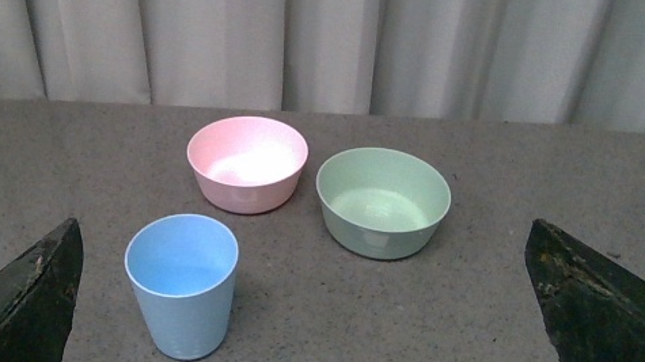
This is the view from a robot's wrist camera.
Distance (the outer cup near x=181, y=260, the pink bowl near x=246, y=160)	8 inches
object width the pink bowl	4 inches
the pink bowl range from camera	23 inches
